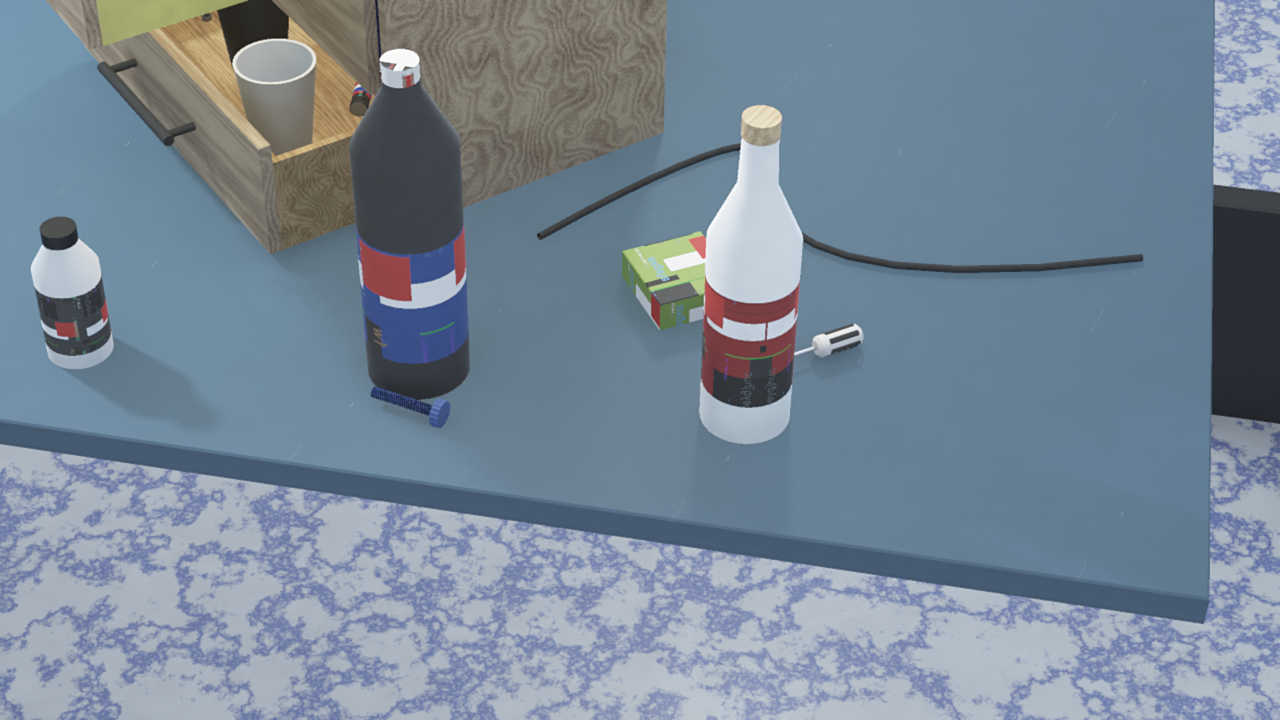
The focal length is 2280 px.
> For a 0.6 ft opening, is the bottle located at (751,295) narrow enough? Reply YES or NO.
YES
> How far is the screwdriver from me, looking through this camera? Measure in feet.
about 6.5 ft
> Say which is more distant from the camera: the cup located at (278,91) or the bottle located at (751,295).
the cup
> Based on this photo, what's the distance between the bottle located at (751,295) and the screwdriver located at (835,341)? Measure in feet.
about 0.6 ft
